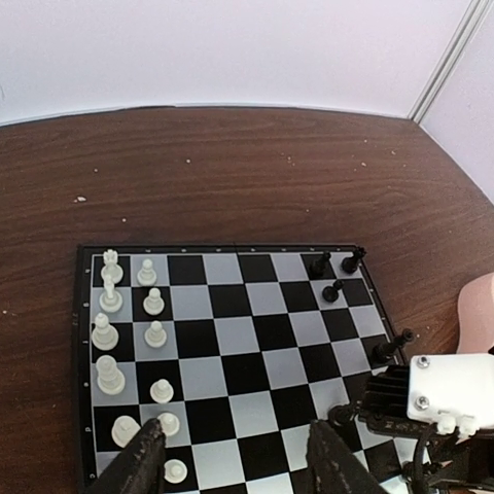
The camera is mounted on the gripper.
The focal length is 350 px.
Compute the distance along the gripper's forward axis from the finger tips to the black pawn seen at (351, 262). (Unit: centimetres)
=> 23.8
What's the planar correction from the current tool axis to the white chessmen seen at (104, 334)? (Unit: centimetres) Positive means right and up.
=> [-9.1, -5.4]
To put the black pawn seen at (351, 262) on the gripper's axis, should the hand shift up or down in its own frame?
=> down
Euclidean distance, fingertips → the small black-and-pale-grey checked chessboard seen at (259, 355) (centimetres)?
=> 16.9
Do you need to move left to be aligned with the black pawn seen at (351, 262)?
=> no
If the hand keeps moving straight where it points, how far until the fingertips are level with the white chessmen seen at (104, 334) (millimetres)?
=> 116
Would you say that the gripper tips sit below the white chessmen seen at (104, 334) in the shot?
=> yes
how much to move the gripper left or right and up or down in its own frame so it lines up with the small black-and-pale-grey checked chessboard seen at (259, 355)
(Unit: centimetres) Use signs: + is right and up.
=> [1.7, -8.9]
